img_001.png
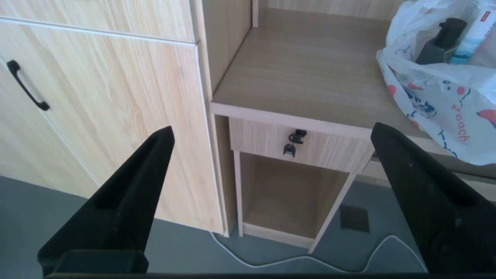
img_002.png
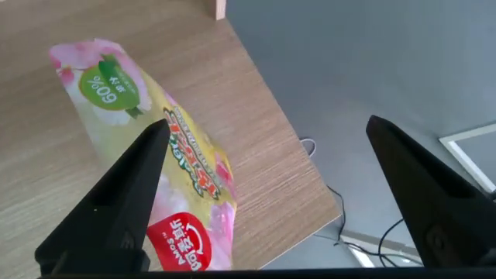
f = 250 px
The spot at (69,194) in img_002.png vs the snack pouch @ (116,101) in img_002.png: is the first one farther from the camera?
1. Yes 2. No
1
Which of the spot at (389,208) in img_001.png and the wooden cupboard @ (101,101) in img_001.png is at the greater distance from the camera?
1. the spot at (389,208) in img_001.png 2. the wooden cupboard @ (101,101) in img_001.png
1
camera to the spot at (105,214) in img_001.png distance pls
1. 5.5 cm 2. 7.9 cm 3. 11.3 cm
2
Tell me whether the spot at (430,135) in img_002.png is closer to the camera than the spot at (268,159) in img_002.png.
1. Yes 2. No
2
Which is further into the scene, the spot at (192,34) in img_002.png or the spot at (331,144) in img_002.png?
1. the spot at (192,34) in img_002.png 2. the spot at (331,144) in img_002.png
2
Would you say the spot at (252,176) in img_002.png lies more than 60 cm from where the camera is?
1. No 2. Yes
1
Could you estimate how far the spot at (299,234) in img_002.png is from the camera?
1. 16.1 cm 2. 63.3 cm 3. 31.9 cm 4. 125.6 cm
3
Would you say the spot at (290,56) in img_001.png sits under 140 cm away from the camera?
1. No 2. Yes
2
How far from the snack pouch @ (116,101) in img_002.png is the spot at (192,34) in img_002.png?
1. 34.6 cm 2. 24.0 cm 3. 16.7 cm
2
